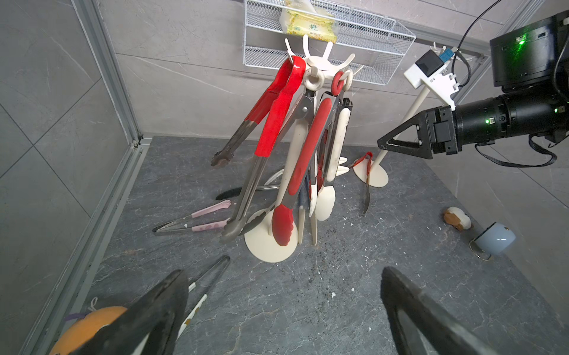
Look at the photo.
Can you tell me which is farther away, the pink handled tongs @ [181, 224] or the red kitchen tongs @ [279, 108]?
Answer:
pink handled tongs
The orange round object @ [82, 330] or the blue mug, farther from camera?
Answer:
blue mug
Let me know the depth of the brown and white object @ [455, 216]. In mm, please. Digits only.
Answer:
646
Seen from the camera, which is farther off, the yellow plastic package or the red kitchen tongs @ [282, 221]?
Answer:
yellow plastic package
